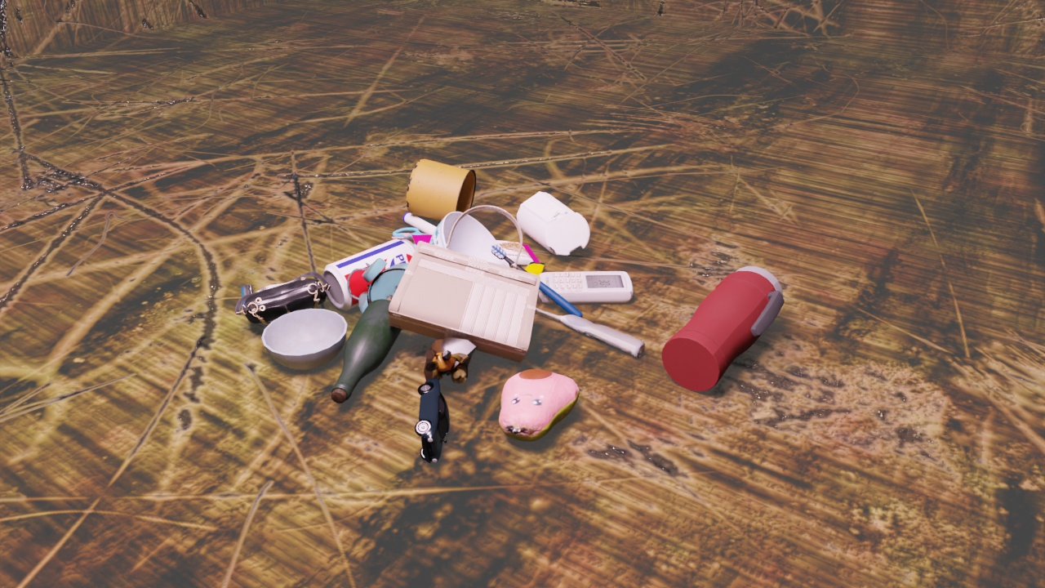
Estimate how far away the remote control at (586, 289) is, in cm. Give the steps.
Edge pixels: (542, 281), (631, 280)
Physical size parallel to the image plane ≈ 13.1 cm
Size in the image = sqrt((631 - 542)^2 + (281 - 280)^2) = 89 px
Focal length ≈ 750 px
Depth = focal length * physical size / size in the image = 750 * 13.1 / 89 = 110.4 cm
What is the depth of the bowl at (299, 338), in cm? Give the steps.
Edge pixels: (261, 338), (345, 338)
Physical size parallel to the image plane ≈ 10.9 cm
Size in the image = 345 - 261 = 84 px
Depth = focal length * physical size / size in the image = 750 * 10.9 / 84 = 97.3 cm
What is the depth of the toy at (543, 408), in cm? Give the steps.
Edge pixels: (500, 399), (577, 399)
Physical size parallel to the image plane ≈ 8.7 cm
Size in the image = 577 - 500 = 77 px
Depth = focal length * physical size / size in the image = 750 * 8.7 / 77 = 84.7 cm
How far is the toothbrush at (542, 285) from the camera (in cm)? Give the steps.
Edge pixels: (492, 245), (582, 317)
Physical size parallel to the image plane ≈ 16.4 cm
Size in the image = sqrt((582 - 492)^2 + (317 - 245)^2) = 115 px
Depth = focal length * physical size / size in the image = 750 * 16.4 / 115 = 107.0 cm
